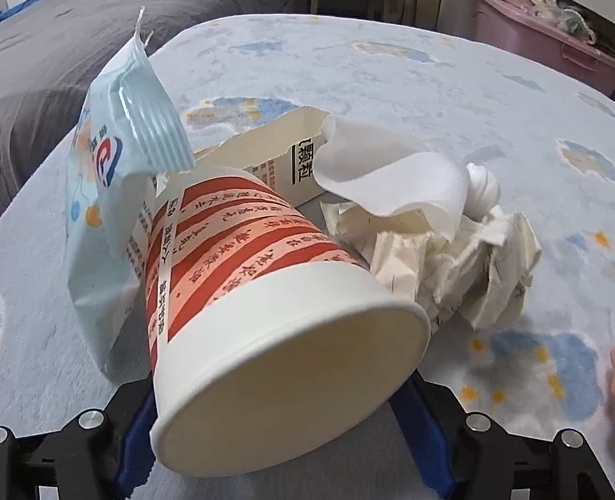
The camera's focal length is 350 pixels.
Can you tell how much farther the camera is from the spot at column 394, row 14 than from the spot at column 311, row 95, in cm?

130.7

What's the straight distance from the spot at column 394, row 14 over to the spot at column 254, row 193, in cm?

199.6

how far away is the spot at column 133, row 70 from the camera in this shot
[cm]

7.0

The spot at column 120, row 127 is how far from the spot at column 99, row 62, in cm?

32.6

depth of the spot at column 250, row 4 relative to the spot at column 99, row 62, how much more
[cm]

39.2

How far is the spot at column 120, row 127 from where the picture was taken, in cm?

6.7

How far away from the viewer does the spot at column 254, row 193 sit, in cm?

10.1

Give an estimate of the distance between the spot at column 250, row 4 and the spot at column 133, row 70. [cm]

81.3

